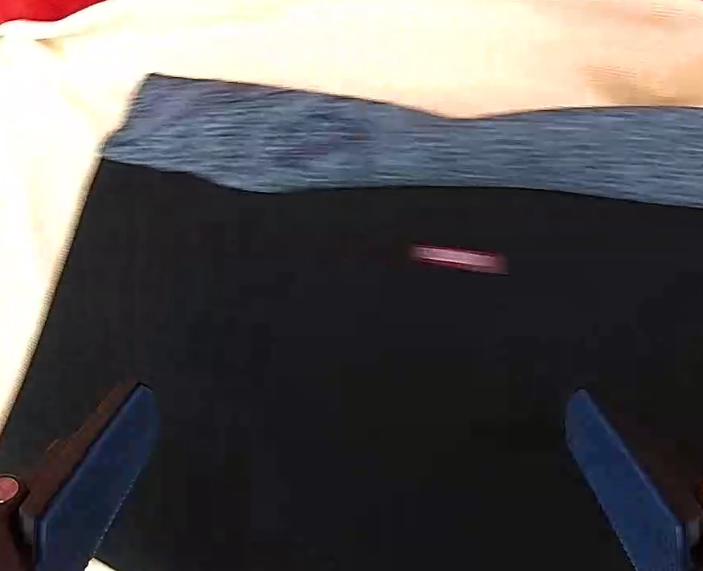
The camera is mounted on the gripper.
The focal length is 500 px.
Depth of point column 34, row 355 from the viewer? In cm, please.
21.0 centimeters
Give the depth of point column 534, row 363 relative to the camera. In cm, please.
14.7 centimeters
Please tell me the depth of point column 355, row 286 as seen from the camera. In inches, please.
6.7 inches
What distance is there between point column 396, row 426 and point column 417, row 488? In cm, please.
2.2 centimeters
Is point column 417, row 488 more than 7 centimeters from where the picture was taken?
Yep
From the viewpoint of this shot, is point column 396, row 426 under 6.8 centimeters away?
Nope
